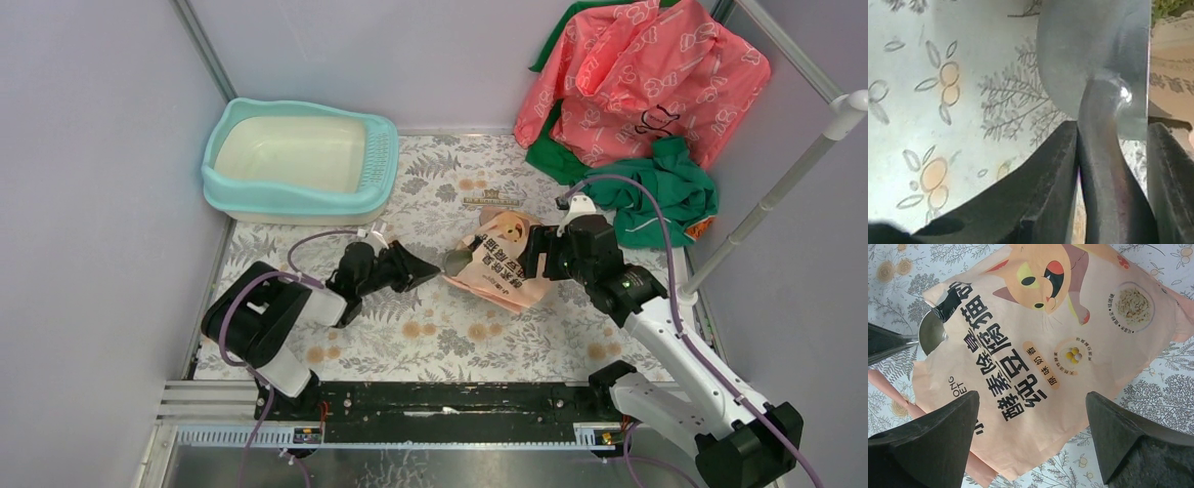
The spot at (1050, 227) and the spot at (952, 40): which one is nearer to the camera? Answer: spot at (1050, 227)
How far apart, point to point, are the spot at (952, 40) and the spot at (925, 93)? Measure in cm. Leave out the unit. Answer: 2.2
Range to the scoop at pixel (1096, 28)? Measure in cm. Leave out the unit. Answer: 15.3
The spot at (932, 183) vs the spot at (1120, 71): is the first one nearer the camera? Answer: no
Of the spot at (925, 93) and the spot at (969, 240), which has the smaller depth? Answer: spot at (969, 240)
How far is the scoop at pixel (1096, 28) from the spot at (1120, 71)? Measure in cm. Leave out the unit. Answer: 1.6
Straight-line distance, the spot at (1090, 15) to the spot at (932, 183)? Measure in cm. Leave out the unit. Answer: 8.5
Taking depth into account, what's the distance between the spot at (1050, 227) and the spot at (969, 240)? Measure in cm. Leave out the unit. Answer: 2.4
